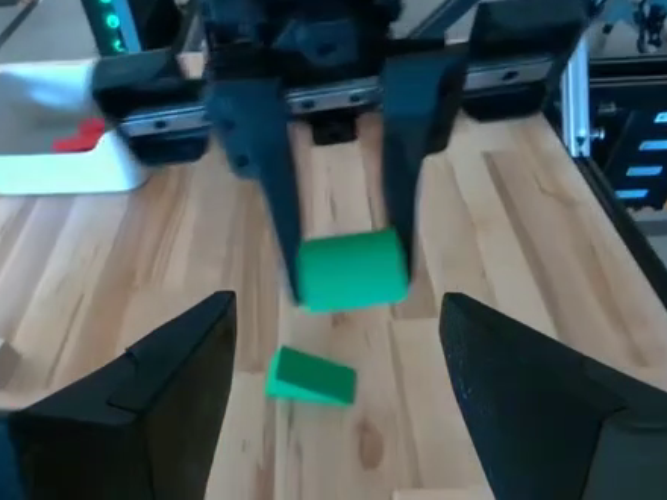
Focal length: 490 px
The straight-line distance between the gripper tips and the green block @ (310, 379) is twenty-six centimetres.
